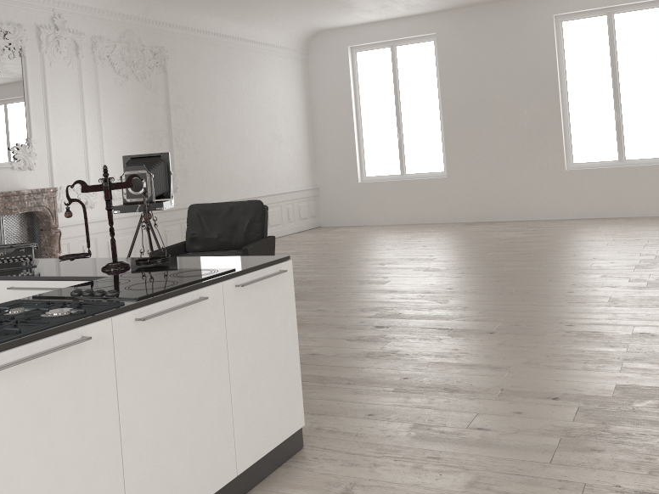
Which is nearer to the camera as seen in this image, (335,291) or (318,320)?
(318,320)

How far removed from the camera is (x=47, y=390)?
218 cm

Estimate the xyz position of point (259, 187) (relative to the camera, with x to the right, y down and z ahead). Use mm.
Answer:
(-1200, -1023, 12794)

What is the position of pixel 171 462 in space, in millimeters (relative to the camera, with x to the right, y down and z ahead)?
(-550, 740, 2688)

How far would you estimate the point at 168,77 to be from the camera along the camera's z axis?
10.5m

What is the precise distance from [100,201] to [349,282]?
346cm

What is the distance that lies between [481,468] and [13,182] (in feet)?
21.5

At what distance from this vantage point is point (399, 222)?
14135 mm

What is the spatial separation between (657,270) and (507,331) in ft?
9.06

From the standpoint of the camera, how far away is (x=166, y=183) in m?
7.91

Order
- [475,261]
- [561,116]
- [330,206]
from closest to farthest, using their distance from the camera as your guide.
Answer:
[475,261] < [561,116] < [330,206]

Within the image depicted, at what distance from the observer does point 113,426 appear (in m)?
2.42

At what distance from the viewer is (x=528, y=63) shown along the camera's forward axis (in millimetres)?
12703

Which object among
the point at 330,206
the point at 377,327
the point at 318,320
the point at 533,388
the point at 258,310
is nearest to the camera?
the point at 258,310

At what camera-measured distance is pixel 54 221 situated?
8042mm

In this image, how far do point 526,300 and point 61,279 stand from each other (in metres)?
4.26

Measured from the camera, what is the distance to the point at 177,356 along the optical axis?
107 inches

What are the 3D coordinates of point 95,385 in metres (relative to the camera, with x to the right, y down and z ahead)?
(-0.72, 0.42, 2.35)

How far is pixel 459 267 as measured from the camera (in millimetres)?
8486

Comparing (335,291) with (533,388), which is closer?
(533,388)

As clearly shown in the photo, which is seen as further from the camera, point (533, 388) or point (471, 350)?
point (471, 350)

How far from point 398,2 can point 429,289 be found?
6543mm

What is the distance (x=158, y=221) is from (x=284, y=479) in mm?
7503
